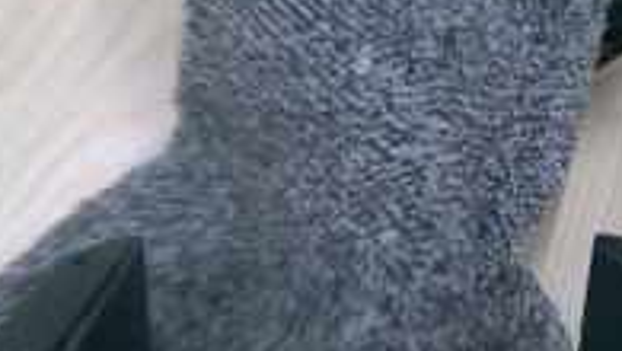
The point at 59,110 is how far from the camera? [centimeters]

Close to 16.5 centimeters.

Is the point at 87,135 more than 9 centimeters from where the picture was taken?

Yes

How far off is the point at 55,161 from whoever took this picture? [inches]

The camera is 6.2 inches from the point at 55,161.

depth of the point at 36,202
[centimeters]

15.3 centimeters.

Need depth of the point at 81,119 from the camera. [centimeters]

Approximately 16.4 centimeters.

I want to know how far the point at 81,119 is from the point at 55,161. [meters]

Approximately 0.012 meters.

